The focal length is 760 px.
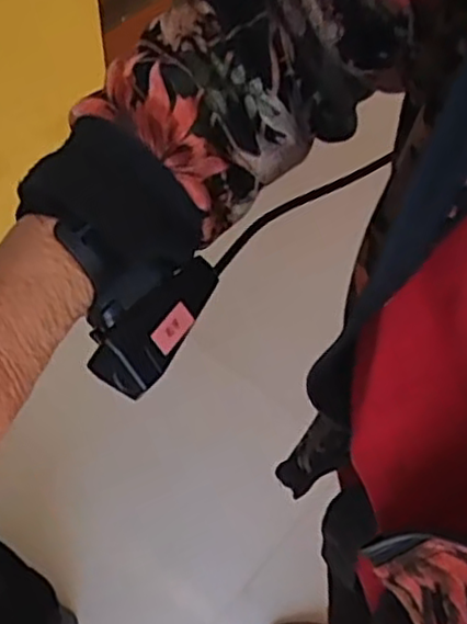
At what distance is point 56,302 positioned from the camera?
307mm

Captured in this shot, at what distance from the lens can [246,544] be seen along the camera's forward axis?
1.249m

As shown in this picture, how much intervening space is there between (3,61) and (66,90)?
0.629ft

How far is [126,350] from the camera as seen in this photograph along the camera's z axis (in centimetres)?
33.2

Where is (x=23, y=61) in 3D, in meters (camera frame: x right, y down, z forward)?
(-0.358, -0.423, 1.333)

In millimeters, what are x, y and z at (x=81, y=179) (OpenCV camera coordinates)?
(-62, -54, 318)

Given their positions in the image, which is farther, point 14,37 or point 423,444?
point 14,37

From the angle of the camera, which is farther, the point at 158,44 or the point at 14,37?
the point at 14,37

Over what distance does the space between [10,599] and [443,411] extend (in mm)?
892

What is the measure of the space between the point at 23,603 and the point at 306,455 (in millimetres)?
726

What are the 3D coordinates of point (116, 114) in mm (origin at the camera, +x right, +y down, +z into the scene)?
(-48, -80, 319)

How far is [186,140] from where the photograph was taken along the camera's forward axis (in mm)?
325

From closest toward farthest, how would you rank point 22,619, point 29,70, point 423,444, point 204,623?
point 423,444
point 22,619
point 204,623
point 29,70

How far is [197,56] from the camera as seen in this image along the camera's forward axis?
1.069 feet

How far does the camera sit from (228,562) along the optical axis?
1238 mm

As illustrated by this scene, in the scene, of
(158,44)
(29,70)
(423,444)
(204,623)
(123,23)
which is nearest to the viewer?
(423,444)

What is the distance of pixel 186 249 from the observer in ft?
1.164

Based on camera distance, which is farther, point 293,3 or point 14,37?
point 14,37

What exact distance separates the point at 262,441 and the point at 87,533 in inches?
13.06

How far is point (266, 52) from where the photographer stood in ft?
1.086

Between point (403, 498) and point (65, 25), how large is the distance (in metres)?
1.279

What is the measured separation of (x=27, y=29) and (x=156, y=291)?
3.598 ft

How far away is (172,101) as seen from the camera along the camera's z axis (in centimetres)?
32.6
